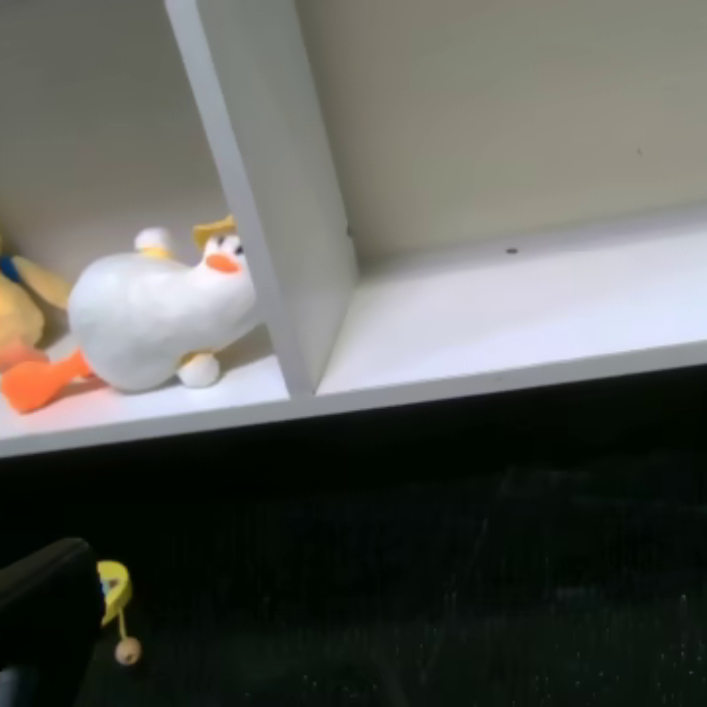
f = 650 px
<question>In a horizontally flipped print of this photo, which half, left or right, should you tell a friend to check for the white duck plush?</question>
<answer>right</answer>
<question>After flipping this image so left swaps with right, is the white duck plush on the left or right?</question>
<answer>right</answer>
